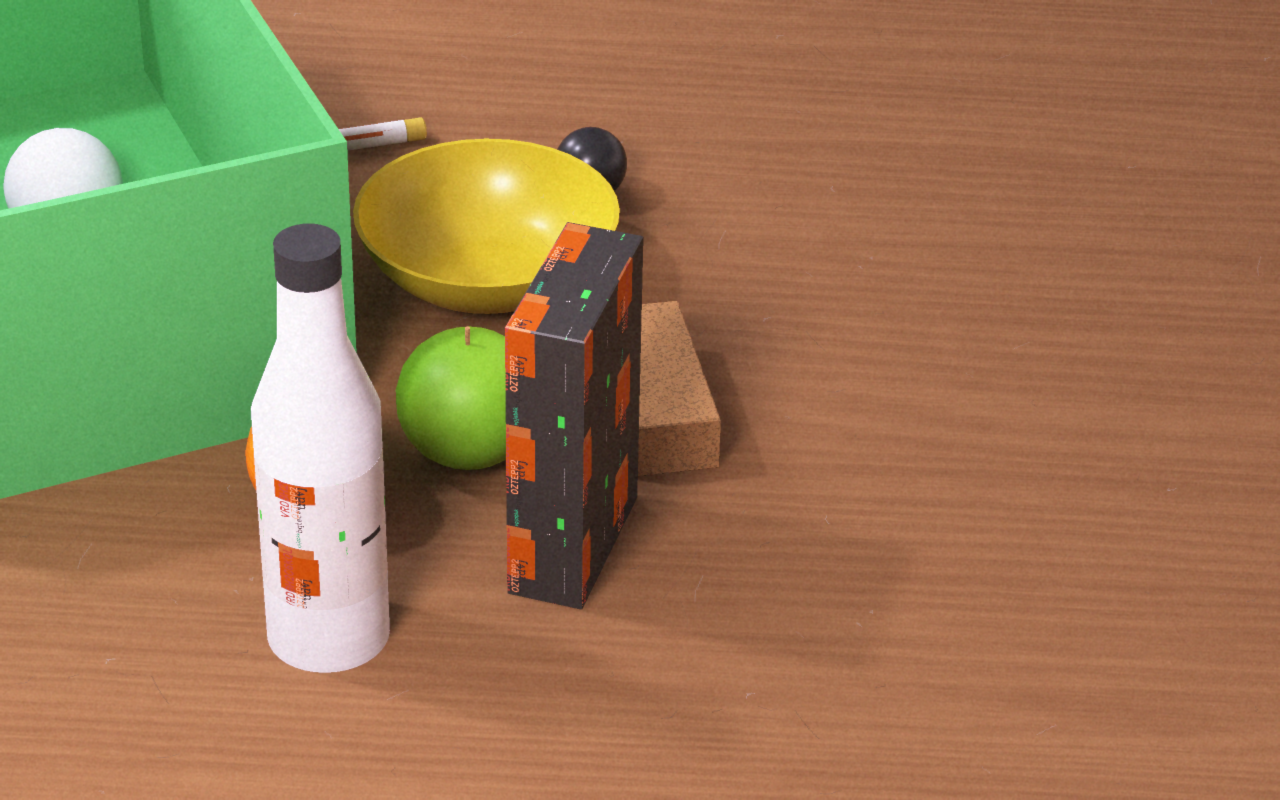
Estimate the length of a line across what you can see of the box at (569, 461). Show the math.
True span ≈ 18.9 cm
Edge pixels: (566, 605), (575, 223)
Apparent span = sqrt((575 - 566)^2 + (605 - 223)^2) = 382 px
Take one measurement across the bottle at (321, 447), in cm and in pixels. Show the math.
True span ≈ 5.8 cm
Edge pixels: (254, 451), (381, 444)
Apparent span = sqrt((381 - 254)^2 + (451 - 444)^2) = 127 px
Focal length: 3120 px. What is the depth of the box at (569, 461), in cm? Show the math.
Depth = focal length * true span / apparent span = 3120 * 18.9 / 382 = 154.4 cm
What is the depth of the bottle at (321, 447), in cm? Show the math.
Depth = focal length * true span / apparent span = 3120 * 5.8 / 127 = 142.5 cm
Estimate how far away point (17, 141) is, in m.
1.871
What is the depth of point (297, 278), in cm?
138.3
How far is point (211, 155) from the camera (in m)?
1.825
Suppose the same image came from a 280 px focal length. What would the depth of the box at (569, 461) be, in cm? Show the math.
Depth = focal length * true span / apparent span = 280 * 18.9 / 382 = 13.9 cm
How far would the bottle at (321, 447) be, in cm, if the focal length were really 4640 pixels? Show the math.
Depth = focal length * true span / apparent span = 4640 * 5.8 / 127 = 211.9 cm
